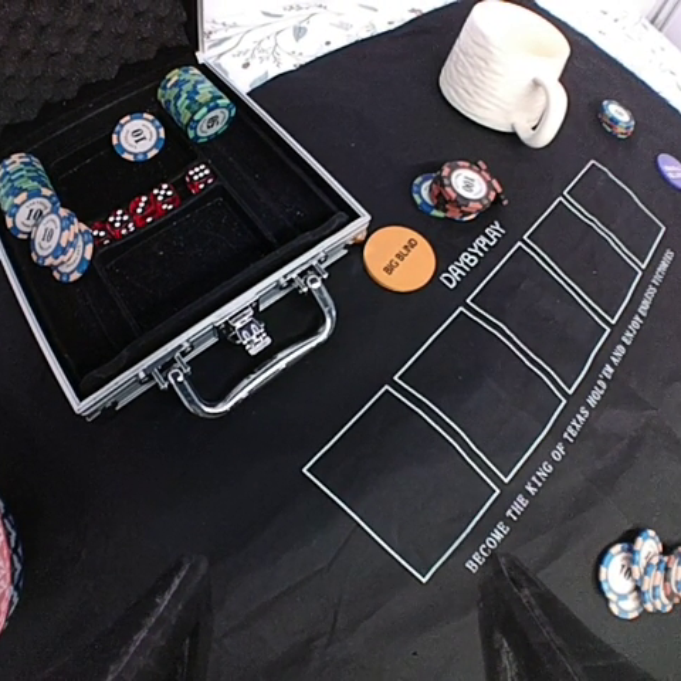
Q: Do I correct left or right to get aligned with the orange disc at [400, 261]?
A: My answer: right.
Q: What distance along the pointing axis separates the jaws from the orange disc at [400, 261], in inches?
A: Roughly 9.6 in ahead of the tips.
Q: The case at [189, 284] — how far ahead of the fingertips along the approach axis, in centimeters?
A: 20.8 cm ahead.
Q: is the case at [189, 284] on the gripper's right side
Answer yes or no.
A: No.
